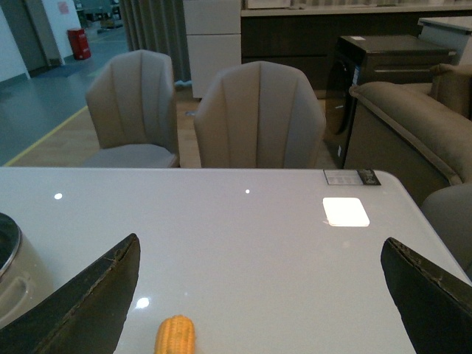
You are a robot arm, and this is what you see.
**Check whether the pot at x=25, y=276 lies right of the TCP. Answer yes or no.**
No.

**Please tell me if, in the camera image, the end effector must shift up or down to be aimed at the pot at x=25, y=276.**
down

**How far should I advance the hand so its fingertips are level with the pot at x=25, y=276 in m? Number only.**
0.192

